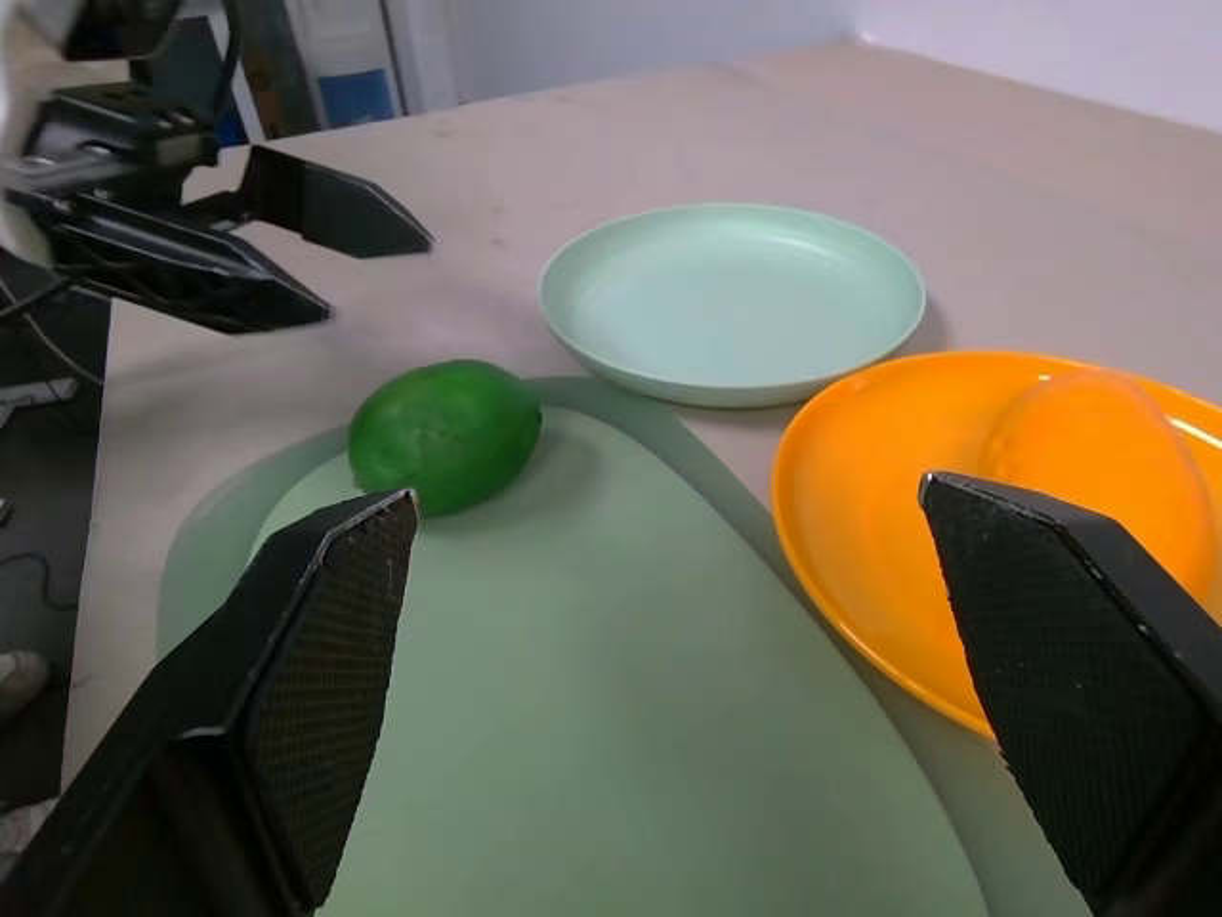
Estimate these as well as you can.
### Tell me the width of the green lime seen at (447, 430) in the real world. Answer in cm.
The green lime seen at (447, 430): about 7.1 centimetres.

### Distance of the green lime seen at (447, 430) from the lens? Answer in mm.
Looks like 261 millimetres.

